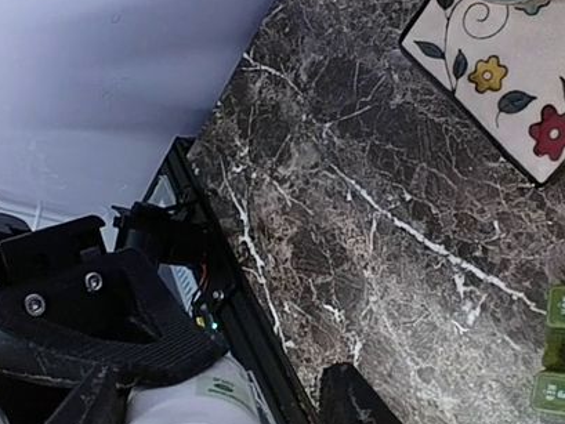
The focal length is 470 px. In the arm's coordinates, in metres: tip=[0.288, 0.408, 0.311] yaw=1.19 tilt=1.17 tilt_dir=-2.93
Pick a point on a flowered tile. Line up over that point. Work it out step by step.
Flowered tile: at (540, 72)
Spot straight below the gripper: (223, 386)
Gap right in the image: about 0.026 m
Gap up in the image: about 0.188 m
Image right, in the arm's axes = (cos(yaw), sin(yaw)) = (cos(1.19), sin(1.19)) = (0.372, 0.928)
Image up, in the arm's axes = (-sin(yaw), cos(yaw)) = (-0.928, 0.372)
Move = gap right * image right + gap up * image up = 0.026 * (0.372, 0.928) + 0.188 * (-0.928, 0.372) = (-0.165, 0.094) m
Goal = tip + move = (0.288, 0.408) + (-0.165, 0.094) = (0.123, 0.502) m
Length of the move = sqrt((-0.165)^2 + 0.094^2) = 0.190 m
Lined up before the move (within 0.02 m)? 0.190 >= 0.02, so no
